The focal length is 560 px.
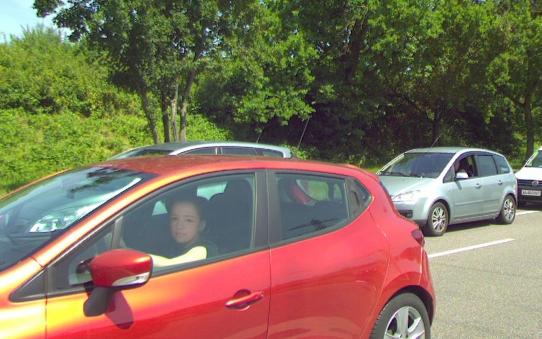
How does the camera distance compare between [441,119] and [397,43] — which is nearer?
[397,43]

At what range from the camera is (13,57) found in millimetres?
23050

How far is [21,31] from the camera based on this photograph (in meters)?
25.1

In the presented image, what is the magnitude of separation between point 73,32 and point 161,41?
1811mm

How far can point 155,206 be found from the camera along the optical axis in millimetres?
3904

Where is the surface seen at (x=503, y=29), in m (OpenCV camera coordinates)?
(9.29, -5.40, 22.45)

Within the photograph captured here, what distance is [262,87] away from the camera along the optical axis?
25.8 meters

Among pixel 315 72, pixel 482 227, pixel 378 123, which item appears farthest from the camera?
pixel 378 123

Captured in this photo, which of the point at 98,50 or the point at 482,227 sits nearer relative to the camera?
the point at 482,227

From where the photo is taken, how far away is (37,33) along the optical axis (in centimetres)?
2544

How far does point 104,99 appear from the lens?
23861 millimetres

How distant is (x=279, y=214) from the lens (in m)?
4.09

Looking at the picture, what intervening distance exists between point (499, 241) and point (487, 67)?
15186mm

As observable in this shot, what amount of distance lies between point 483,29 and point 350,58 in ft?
22.8

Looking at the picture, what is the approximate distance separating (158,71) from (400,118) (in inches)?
962

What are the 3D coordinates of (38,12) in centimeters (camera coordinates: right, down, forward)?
(-472, -307, 1132)

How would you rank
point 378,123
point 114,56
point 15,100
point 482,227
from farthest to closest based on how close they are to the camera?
1. point 378,123
2. point 15,100
3. point 114,56
4. point 482,227

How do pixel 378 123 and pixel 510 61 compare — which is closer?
pixel 510 61

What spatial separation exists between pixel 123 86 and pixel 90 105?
11368mm

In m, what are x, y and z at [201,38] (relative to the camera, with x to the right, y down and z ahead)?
(-1.63, -2.95, 13.09)

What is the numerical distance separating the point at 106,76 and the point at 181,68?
1632 mm

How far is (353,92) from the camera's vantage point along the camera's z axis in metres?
29.5

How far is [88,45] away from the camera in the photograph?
12.0 metres
